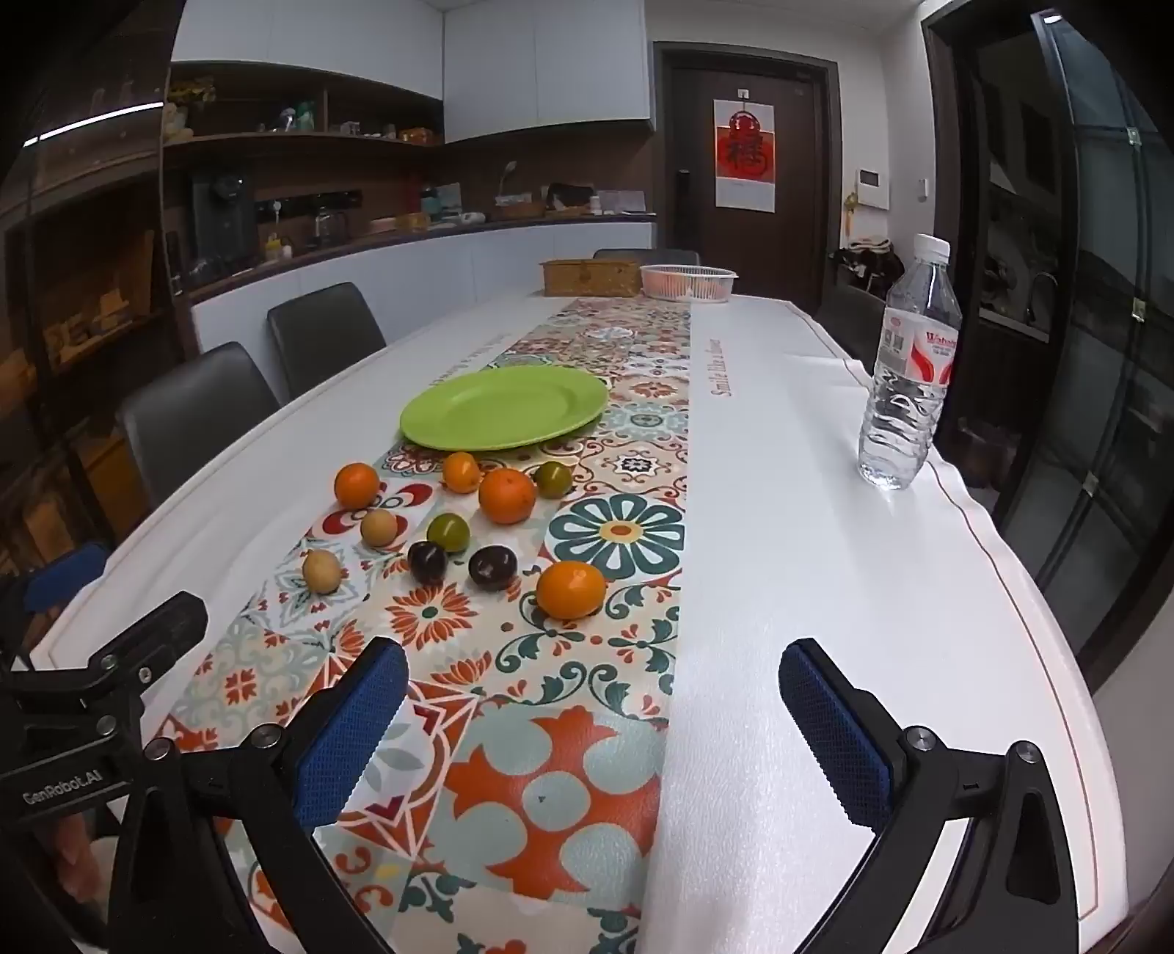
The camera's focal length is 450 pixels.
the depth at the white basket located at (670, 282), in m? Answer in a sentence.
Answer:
The z-distance from the camera to the white basket located at (670, 282) is 1.019 m.
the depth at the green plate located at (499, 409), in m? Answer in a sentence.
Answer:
The z-distance from the camera to the green plate located at (499, 409) is 0.467 m.
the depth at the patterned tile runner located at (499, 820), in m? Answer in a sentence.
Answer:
The z-distance from the camera to the patterned tile runner located at (499, 820) is 0.149 m.
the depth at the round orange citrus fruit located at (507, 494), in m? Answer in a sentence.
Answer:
The z-distance from the camera to the round orange citrus fruit located at (507, 494) is 0.296 m.
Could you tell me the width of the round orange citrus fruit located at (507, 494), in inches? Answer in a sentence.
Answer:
The real-world width of the round orange citrus fruit located at (507, 494) is close to 1.5 in.
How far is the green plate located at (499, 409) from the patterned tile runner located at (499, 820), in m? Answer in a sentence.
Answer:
The distance separating the green plate located at (499, 409) and the patterned tile runner located at (499, 820) is roughly 0.397 m.
